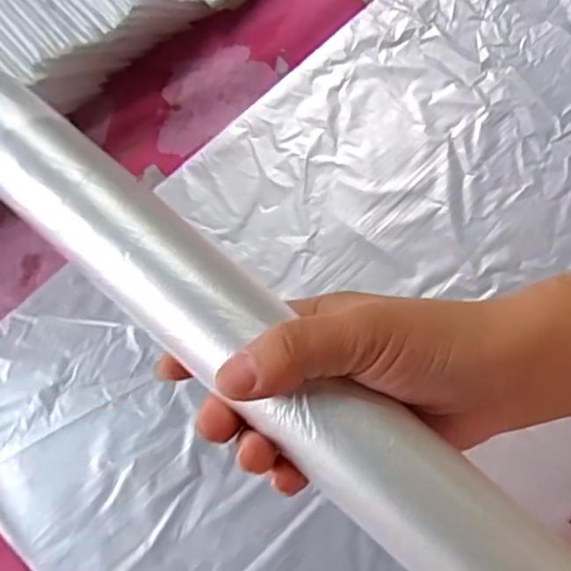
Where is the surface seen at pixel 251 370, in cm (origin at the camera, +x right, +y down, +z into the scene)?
(-0.7, 2.7, 20.2)

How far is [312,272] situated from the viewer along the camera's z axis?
35.7cm

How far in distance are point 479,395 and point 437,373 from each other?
20 mm

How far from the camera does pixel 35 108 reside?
280mm

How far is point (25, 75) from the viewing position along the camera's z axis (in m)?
0.40

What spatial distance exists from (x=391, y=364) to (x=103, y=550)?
0.22 meters

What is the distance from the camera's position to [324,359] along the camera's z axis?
198mm

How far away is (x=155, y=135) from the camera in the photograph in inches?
16.28

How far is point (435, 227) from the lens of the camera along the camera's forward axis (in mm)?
347

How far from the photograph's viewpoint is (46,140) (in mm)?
269

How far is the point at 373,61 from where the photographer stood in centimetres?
39.2

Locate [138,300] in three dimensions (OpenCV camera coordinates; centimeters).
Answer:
(-4.7, 0.6, 24.0)

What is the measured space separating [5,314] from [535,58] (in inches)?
13.98

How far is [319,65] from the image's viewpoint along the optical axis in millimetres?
400

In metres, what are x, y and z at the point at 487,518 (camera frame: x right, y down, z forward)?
(0.069, 0.079, 0.191)

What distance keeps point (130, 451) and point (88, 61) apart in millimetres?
232
